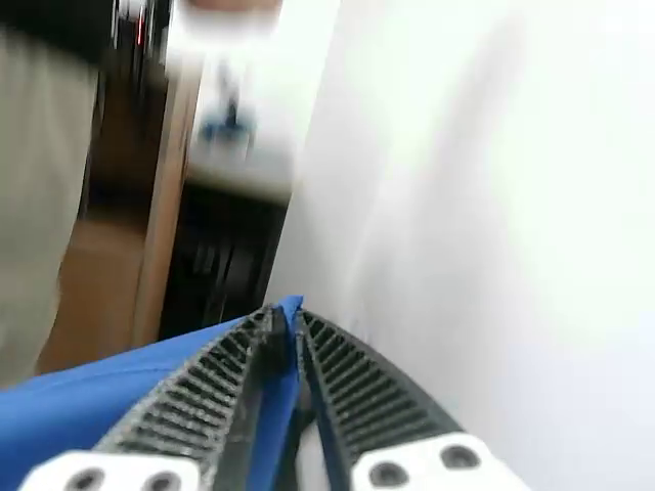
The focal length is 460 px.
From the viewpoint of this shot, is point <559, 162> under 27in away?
yes

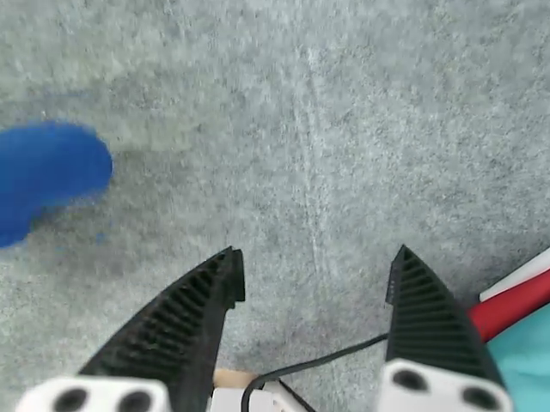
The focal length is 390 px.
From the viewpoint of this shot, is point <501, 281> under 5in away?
no

